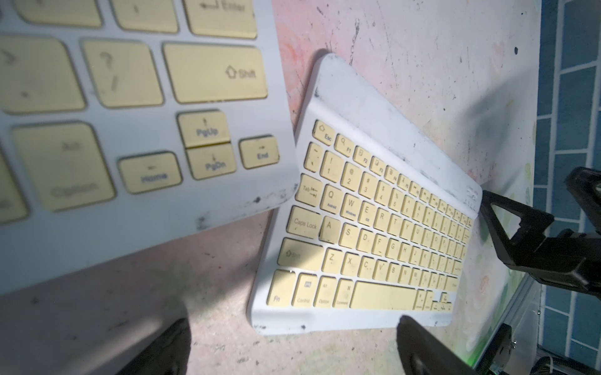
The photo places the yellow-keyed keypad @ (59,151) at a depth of 54 mm.
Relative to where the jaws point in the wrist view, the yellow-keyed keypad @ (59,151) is 74 mm up.
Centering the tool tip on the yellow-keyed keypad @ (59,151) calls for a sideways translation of 61 mm left.
